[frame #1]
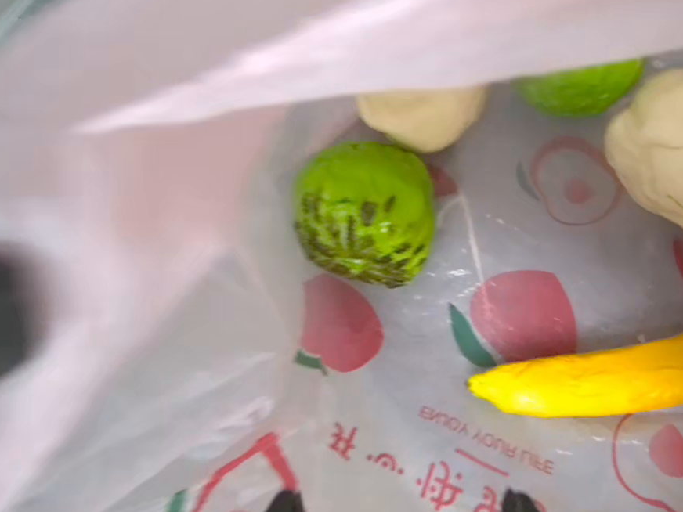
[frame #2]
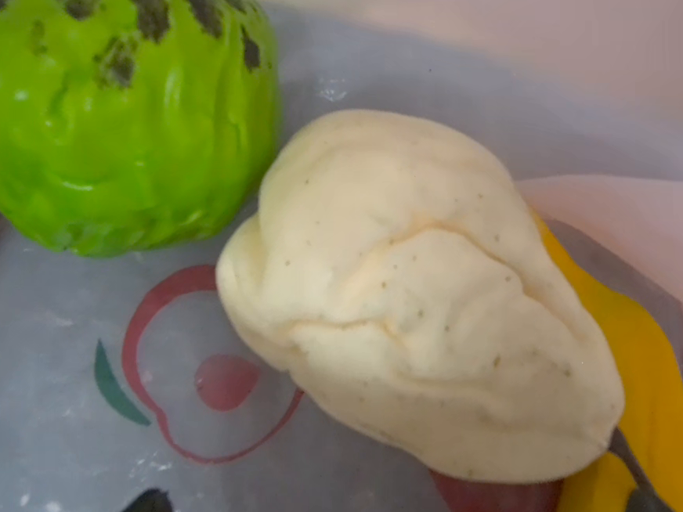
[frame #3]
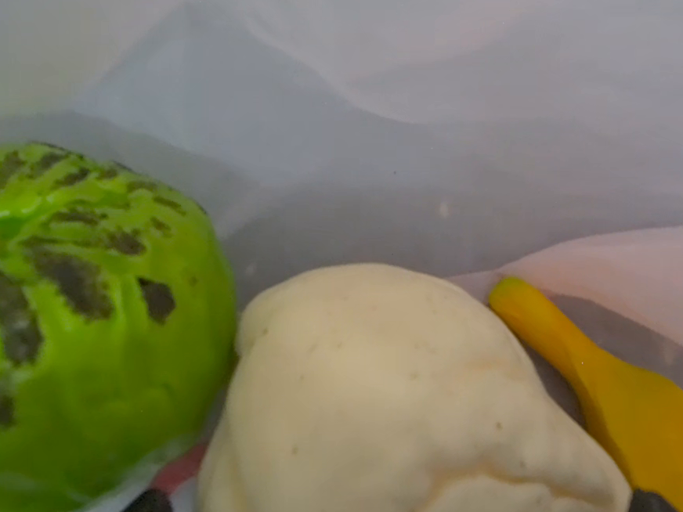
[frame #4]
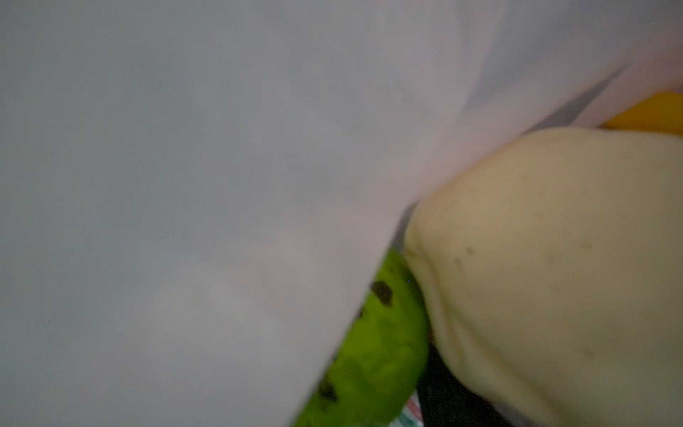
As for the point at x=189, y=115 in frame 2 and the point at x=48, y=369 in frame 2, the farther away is the point at x=48, y=369 in frame 2.
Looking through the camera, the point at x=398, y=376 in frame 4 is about seven centimetres away.
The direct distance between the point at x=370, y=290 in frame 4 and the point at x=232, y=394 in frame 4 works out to five centimetres.
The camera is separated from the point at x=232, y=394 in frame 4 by seven centimetres.
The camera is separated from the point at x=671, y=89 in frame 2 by sixteen centimetres.
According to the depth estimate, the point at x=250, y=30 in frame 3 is seventeen centimetres from the camera.
